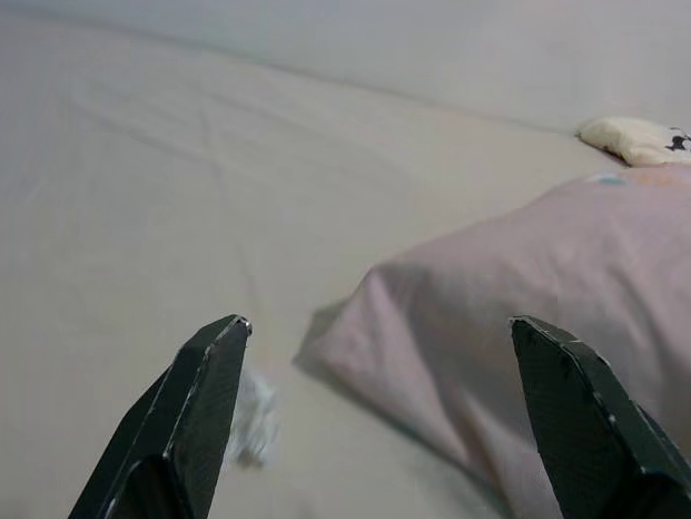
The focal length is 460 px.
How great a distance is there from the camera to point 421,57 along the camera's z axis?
2.792 ft

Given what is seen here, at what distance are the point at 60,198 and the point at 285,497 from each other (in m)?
0.304

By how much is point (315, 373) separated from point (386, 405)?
51 millimetres

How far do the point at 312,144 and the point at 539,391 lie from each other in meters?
0.543

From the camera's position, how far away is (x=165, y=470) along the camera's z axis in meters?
0.067

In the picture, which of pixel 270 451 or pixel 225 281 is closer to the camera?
pixel 270 451

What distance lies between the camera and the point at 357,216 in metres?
0.487

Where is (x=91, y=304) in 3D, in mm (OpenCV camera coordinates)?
(-167, 30, 297)

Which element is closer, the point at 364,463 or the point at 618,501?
the point at 618,501

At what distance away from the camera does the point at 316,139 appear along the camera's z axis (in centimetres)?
61.8

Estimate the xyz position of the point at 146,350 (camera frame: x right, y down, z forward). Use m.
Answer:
(-0.123, 0.056, 0.280)

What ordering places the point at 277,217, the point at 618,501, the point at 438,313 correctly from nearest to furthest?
1. the point at 618,501
2. the point at 438,313
3. the point at 277,217

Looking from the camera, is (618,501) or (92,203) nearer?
(618,501)

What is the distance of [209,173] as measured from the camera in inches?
18.60

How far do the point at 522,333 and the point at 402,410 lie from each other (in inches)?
7.44

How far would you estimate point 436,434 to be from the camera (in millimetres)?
276

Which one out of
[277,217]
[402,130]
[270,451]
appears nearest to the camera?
[270,451]

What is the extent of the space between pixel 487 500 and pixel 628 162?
0.973 m

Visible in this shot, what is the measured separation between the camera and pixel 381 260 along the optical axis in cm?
42.8

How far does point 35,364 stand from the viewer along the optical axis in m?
0.253

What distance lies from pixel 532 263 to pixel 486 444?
112mm

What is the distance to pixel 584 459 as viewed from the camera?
0.257 ft

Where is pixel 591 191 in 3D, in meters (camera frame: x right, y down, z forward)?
(0.197, -0.055, 0.361)
